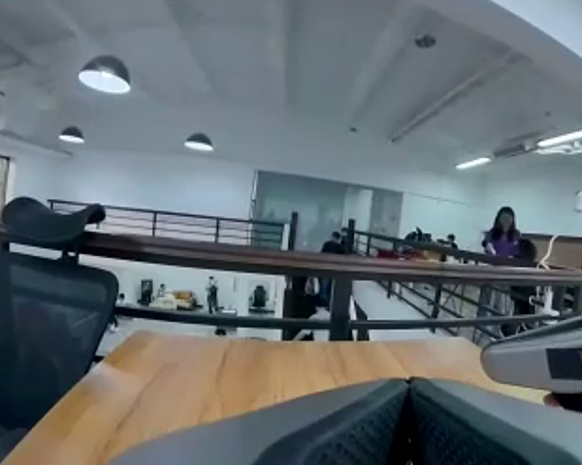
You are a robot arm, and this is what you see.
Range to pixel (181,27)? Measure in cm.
403.2 cm

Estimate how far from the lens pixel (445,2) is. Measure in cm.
107.4 cm

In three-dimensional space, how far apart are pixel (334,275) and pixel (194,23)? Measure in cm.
460.8 cm

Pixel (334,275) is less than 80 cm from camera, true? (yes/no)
no

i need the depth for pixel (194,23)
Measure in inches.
154.0 in

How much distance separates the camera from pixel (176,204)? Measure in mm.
6704 mm

